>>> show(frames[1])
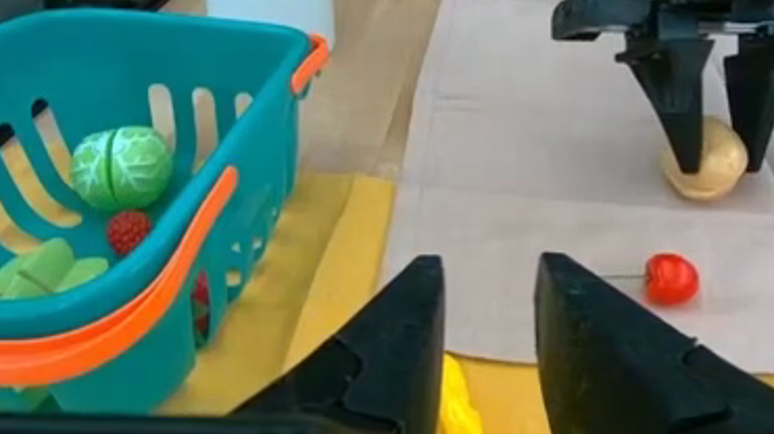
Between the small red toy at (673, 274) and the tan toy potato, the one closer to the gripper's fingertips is the small red toy.
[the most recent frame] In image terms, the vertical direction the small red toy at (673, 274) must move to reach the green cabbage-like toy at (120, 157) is up.
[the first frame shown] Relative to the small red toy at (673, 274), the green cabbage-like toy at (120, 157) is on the left in the image.
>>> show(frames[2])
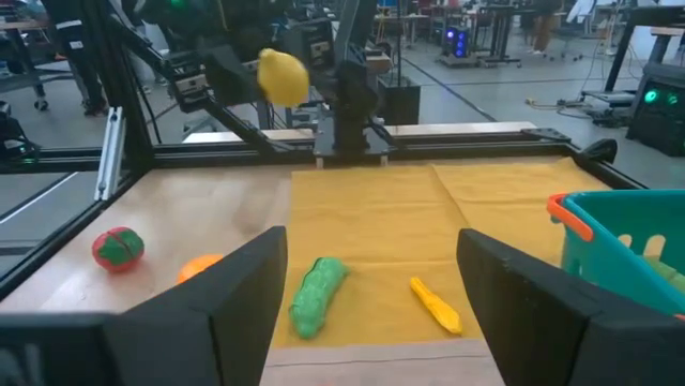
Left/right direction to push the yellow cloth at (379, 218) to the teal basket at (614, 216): right.
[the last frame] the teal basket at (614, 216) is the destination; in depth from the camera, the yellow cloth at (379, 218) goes closer
